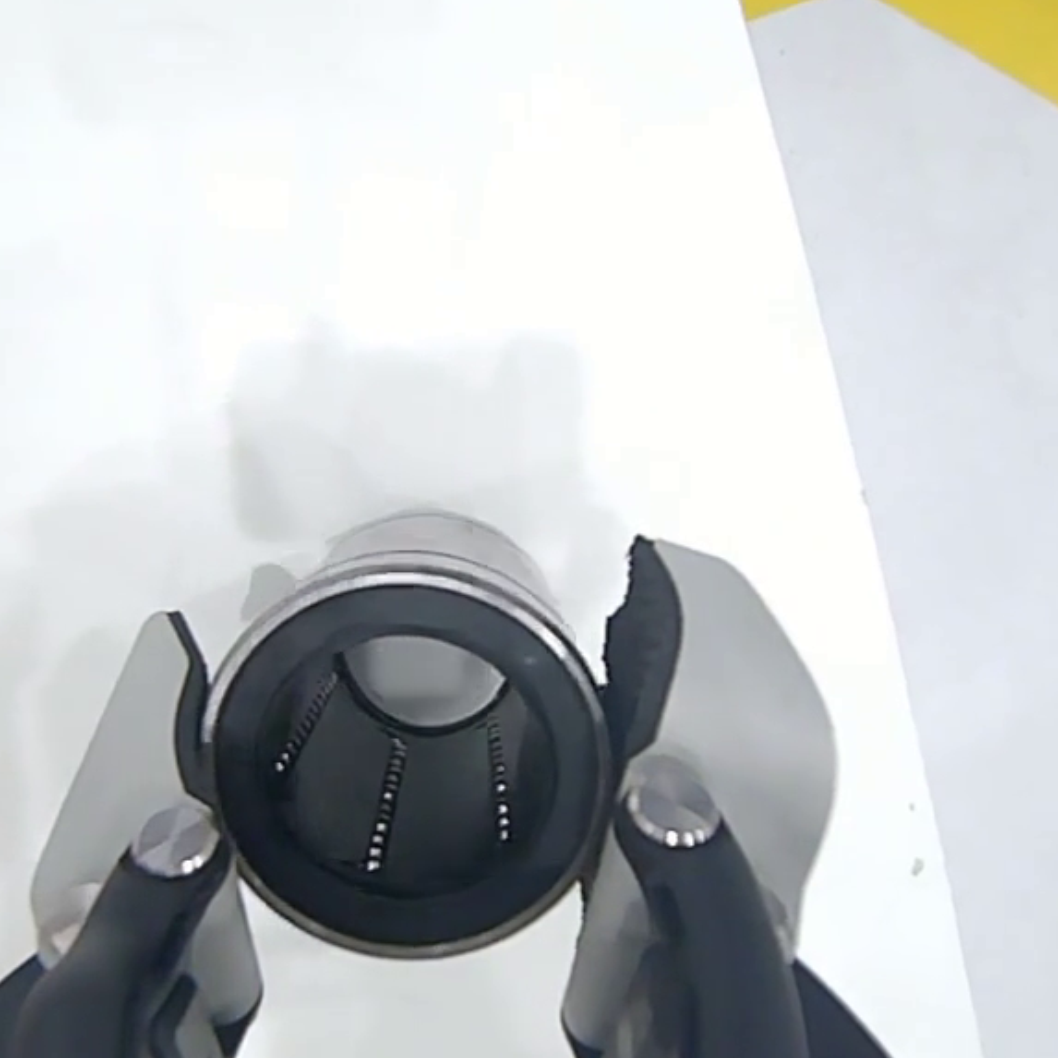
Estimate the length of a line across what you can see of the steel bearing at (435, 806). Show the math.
Actual size ~ 5.1 cm
Edges: (307, 579), (507, 934)
Size in pixels = sqrt((507 - 307)**2 + (934 - 579)**2) = 407 px
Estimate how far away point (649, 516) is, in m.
0.177
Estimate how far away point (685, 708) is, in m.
0.095
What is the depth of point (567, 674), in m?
0.105
